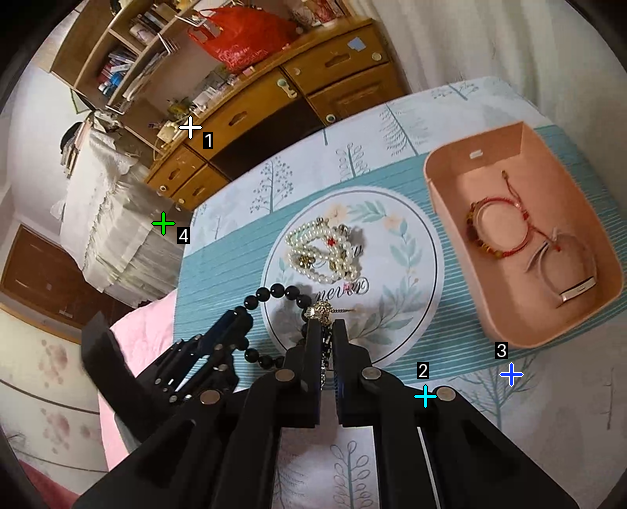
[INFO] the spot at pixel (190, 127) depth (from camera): 37.7 inches
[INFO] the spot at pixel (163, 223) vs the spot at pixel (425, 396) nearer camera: the spot at pixel (425, 396)
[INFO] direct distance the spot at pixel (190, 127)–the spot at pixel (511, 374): 56.6 inches
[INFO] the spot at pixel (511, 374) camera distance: 5.3 inches
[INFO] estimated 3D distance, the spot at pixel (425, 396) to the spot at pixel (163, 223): 71.9 inches
